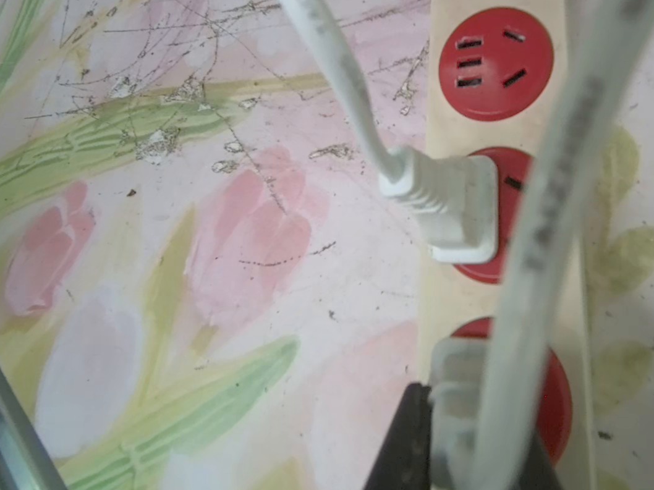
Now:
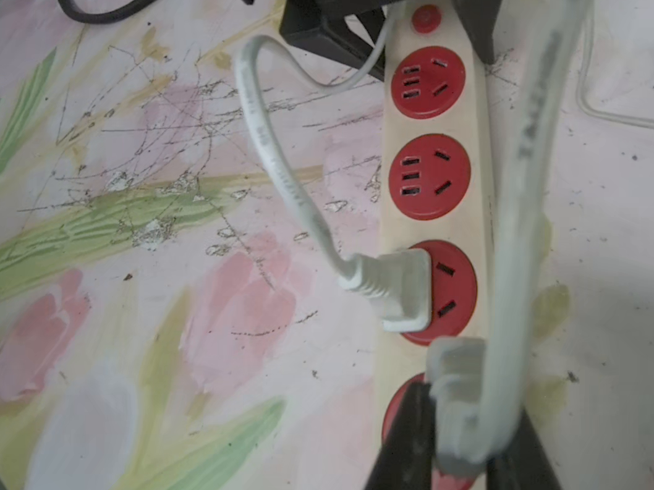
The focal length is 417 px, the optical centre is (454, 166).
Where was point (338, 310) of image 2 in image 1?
[359, 242]
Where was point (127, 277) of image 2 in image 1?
[131, 192]
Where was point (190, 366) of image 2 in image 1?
[196, 295]
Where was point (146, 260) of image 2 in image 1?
[149, 175]
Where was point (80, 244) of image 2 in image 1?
[84, 155]
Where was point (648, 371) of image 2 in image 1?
out of view
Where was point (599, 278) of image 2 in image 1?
out of view
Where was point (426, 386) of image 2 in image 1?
on the gripper
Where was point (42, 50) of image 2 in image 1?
out of view
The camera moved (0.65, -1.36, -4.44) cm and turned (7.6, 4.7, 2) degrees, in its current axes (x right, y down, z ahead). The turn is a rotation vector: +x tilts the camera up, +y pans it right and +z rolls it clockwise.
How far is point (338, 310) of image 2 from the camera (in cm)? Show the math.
In image 1: (359, 242)
Lens distortion: small, but non-square pixels can throw off triangulation
Depth ~ 20.2 cm
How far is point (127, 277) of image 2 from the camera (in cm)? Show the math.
In image 1: (131, 192)
Lens distortion: small, but non-square pixels can throw off triangulation
Depth ~ 24.0 cm
